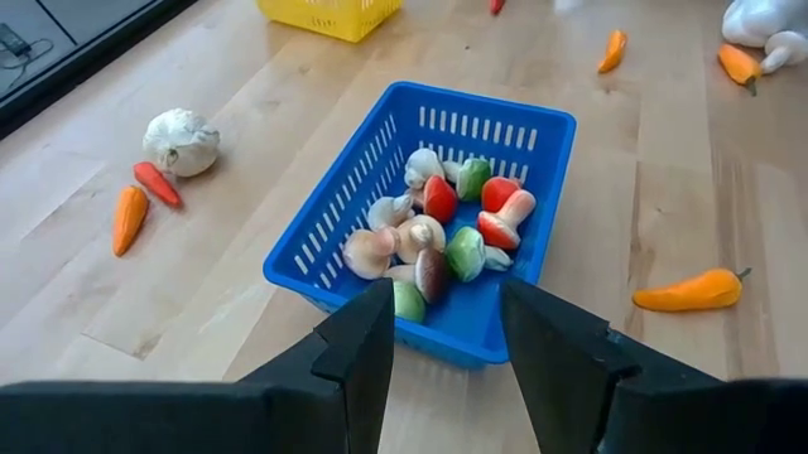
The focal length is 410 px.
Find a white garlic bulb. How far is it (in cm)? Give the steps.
Position in the image: (181, 139)
Opposite edges: (157, 166), (205, 119)
Apparent size = √((205 − 157)² + (166 − 119)²) = 67 px
Physical size ≈ 4.6 cm
Depth = focal length × physical size ÷ apparent size = 410 × 4.6 ÷ 67 = 28.1 cm
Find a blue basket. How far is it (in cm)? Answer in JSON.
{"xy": [518, 134], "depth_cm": 24.5}
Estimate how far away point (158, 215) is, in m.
0.28
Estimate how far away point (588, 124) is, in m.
0.31
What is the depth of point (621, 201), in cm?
26.2
